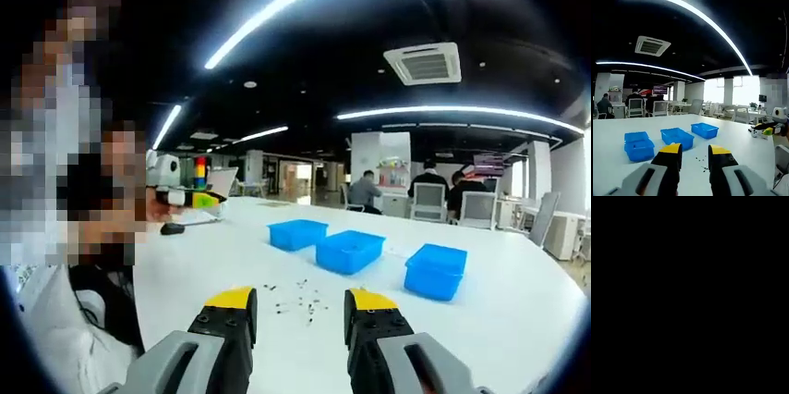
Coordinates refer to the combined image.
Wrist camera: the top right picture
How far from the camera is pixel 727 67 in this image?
399.8 cm

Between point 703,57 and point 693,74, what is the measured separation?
2092 millimetres

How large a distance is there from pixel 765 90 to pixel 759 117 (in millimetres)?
2615

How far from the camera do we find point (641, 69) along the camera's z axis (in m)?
4.014

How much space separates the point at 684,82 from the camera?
5537 mm

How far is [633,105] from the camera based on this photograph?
2.120 meters

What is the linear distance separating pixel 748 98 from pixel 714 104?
202.4 centimetres

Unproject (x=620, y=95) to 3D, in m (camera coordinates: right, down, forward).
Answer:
(-3.019, -0.188, 2.760)

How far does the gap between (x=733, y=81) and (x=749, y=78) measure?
3.139 ft

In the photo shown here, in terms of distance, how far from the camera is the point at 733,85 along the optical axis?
14.793 feet

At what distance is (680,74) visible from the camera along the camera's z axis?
16.059 ft

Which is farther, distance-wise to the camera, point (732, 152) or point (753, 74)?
point (753, 74)

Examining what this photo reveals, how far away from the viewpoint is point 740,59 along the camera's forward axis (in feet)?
8.180

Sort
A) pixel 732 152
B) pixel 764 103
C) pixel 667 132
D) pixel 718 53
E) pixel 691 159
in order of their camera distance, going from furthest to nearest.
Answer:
pixel 764 103 → pixel 718 53 → pixel 667 132 → pixel 732 152 → pixel 691 159

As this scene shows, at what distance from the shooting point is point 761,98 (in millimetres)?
3168

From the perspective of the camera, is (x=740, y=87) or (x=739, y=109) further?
(x=740, y=87)

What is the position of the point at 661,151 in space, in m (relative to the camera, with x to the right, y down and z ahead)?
(-0.034, 0.059, 0.078)

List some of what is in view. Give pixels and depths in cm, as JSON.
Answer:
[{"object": "square vent", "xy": [652, 45], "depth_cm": 193.7}]
